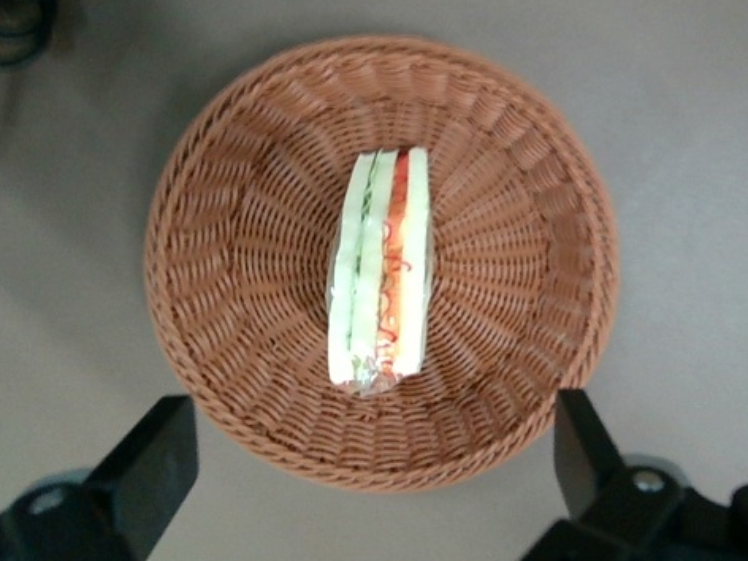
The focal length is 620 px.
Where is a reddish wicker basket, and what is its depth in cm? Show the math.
Location: (238, 151)
Edges: (145, 263), (617, 263)
Size in pixels = 617 - 145 = 472 px
True size ≈ 29.1 cm
Distance from the camera = focal length × true size / size in pixels = 620 × 29.1 / 472 = 38.2 cm
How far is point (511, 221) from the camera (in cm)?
42.0
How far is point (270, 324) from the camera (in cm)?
42.6
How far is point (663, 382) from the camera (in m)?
0.455
